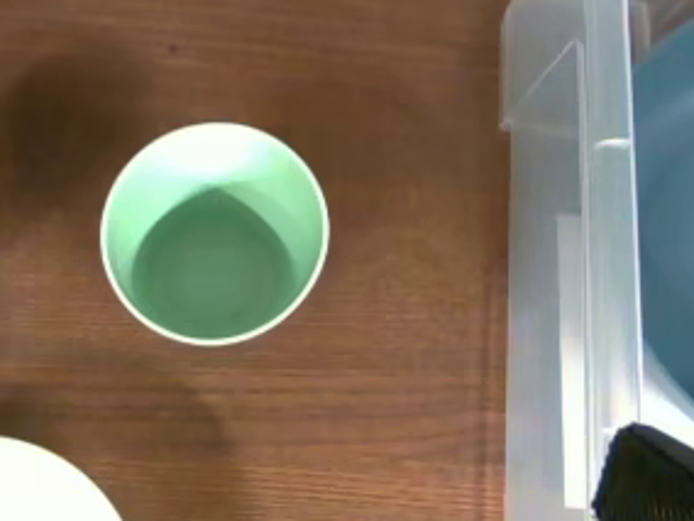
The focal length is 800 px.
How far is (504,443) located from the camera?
13.86 inches

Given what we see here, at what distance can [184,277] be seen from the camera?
0.341 meters

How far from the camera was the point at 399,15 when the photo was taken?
0.395m

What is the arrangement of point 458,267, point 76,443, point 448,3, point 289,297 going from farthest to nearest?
point 448,3 > point 458,267 > point 76,443 > point 289,297

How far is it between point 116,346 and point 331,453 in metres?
0.101

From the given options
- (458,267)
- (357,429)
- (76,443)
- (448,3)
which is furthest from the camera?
(448,3)

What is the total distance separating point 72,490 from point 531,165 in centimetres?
22.8

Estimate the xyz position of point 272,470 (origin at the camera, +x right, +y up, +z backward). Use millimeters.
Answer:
(-32, -86, -333)

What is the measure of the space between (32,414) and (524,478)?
202 mm

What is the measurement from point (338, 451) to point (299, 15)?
20.6 centimetres

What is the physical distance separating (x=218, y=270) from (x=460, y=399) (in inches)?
4.59

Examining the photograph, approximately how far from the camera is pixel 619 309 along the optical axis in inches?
8.41

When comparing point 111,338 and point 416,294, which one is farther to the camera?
point 416,294

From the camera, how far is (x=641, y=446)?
0.316ft

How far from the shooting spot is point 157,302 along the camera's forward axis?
331mm

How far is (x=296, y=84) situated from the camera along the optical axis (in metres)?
0.377

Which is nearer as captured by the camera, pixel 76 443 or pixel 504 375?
pixel 76 443

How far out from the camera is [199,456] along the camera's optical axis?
32.9 centimetres

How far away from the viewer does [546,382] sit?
328 millimetres

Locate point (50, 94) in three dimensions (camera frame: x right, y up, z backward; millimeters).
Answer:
(-140, 78, -356)

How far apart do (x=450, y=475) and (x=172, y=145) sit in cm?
17.9

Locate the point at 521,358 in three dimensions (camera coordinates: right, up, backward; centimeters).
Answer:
(7.1, -4.0, -35.0)
